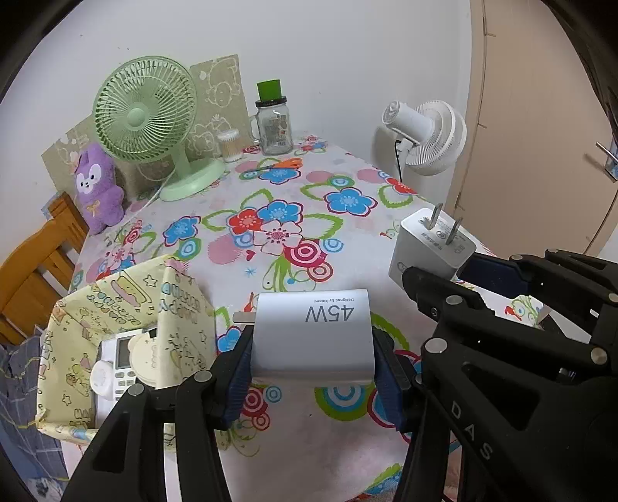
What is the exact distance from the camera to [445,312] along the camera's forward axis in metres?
0.076

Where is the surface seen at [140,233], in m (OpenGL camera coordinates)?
(-0.337, 0.073, -0.378)

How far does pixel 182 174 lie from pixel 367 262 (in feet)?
1.482

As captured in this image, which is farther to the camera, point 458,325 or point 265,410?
point 265,410

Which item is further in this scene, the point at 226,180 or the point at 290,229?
the point at 226,180

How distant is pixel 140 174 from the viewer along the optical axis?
0.478m

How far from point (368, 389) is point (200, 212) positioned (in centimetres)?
38.6

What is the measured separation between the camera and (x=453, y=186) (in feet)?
3.709

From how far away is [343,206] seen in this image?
36.1 cm

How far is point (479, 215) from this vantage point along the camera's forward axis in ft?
3.456

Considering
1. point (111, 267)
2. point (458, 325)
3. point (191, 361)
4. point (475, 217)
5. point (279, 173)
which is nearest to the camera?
point (458, 325)

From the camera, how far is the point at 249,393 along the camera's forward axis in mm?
192

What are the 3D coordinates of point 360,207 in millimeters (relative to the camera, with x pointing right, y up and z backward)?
(76, 96, -354)

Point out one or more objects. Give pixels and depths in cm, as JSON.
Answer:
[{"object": "yellow fabric box", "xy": [116, 308], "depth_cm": 18.9}]

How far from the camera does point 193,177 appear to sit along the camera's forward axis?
45.0 centimetres

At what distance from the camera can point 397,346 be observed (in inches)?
8.28

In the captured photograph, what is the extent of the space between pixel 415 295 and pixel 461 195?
4.412 ft

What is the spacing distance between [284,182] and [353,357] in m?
0.392
